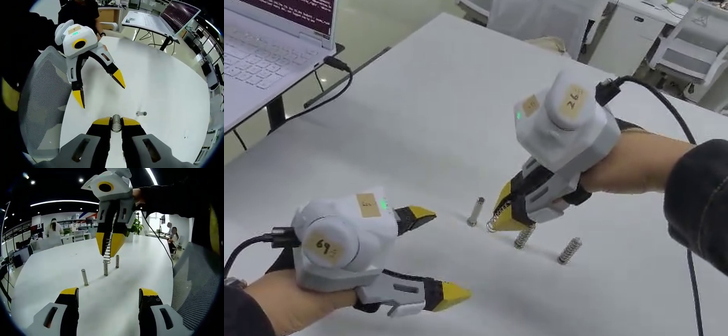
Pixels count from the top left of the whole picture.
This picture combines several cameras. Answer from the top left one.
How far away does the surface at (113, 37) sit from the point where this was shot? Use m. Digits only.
0.375
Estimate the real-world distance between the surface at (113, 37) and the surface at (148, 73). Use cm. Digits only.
29.0
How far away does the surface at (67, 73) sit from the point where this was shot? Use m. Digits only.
0.153
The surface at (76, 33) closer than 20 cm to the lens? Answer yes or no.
Yes
